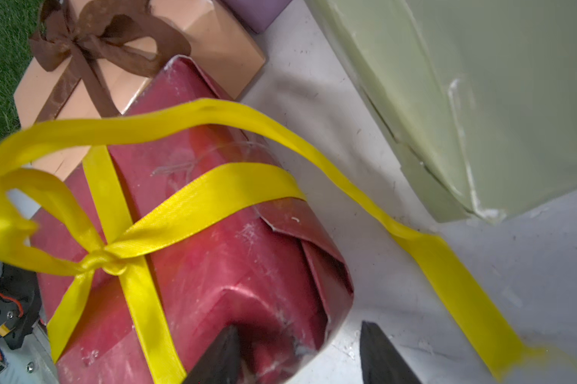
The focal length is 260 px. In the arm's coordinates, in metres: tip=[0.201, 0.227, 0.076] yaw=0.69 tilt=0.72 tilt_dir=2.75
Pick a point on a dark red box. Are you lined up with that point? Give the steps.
Dark red box: at (253, 262)
Going straight down, the gripper lands at: (298, 339)
Offset right in the picture: about -0.012 m
Offset up in the picture: about 0.027 m
Picture right, in the arm's axes = (cos(yaw), sin(yaw)) = (cos(0.69), sin(0.69)) = (0.771, 0.637)
Picture up, in the arm's axes = (-sin(yaw), cos(yaw)) = (-0.637, 0.771)
Move = offset right * picture right + offset up * picture up = -0.012 * (0.771, 0.637) + 0.027 * (-0.637, 0.771) = (-0.026, 0.013) m
New position = tip + move = (0.201, 0.227) + (-0.026, 0.013) = (0.175, 0.240) m
Length of the move = sqrt((-0.026)^2 + 0.013^2) = 0.029 m
Lined up (within 0.02 m)? 0.029 >= 0.02, so no
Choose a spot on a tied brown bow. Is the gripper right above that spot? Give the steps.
Tied brown bow: at (94, 33)
Going straight down, the gripper lands at: (298, 339)
Offset right in the picture: about -0.129 m
Offset up in the picture: about 0.148 m
Picture right, in the arm's axes = (cos(yaw), sin(yaw)) = (cos(0.69), sin(0.69)) = (0.771, 0.637)
Picture up, in the arm's axes = (-sin(yaw), cos(yaw)) = (-0.637, 0.771)
Move = offset right * picture right + offset up * picture up = -0.129 * (0.771, 0.637) + 0.148 * (-0.637, 0.771) = (-0.194, 0.032) m
New position = tip + move = (0.201, 0.227) + (-0.194, 0.032) = (0.007, 0.259) m
Length of the move = sqrt((-0.194)^2 + 0.032^2) = 0.197 m
Lined up (within 0.02 m)? 0.197 >= 0.02, so no
